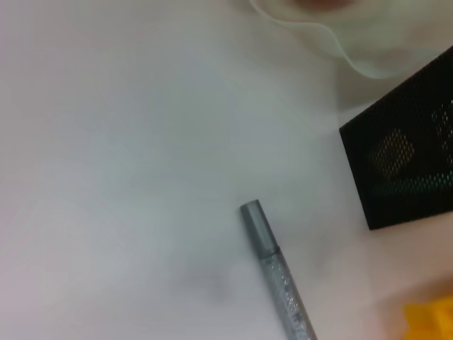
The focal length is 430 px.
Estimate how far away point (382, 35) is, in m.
0.316
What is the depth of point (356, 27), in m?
0.314
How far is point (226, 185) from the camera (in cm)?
26.2
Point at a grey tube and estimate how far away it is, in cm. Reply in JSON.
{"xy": [273, 265], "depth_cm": 24.7}
